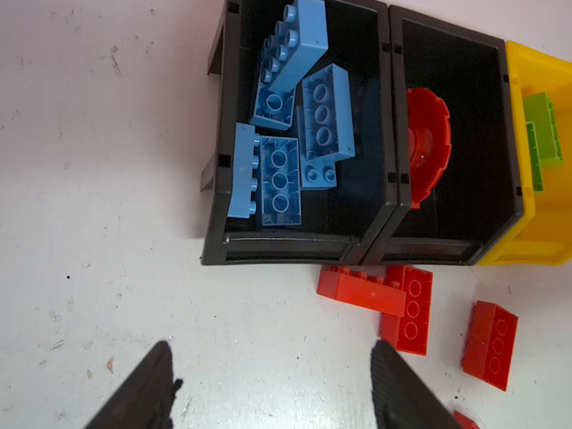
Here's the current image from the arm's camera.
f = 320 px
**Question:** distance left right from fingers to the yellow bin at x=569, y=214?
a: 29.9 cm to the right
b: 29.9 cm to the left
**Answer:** a

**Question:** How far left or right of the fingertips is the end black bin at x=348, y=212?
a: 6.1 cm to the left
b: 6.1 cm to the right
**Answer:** b

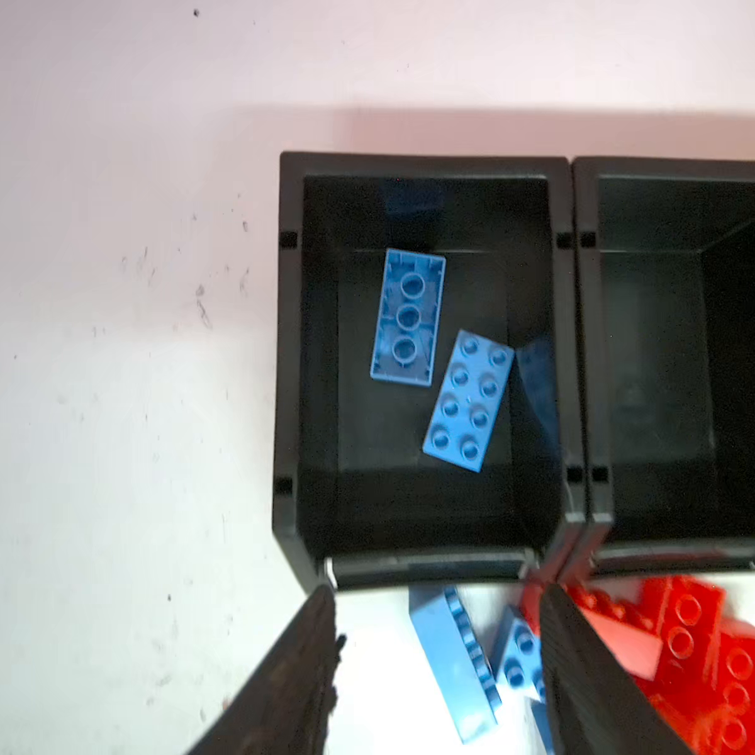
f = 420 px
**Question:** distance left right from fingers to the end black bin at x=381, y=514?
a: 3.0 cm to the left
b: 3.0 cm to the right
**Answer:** a

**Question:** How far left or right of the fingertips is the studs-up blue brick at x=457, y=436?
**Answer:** 1.1 cm to the right

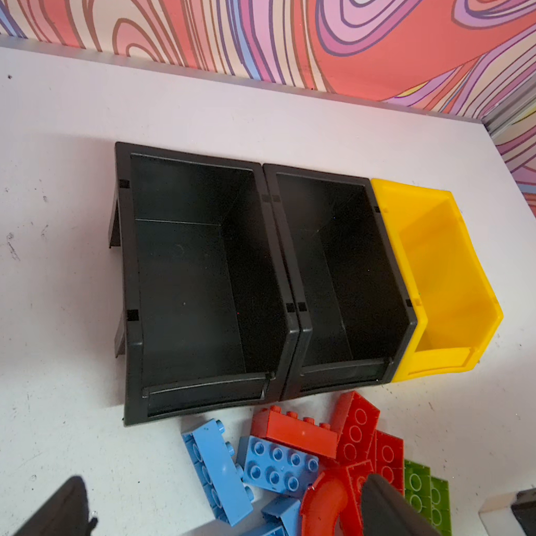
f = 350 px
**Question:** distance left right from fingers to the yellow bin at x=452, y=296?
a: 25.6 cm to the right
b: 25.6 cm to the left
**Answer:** a

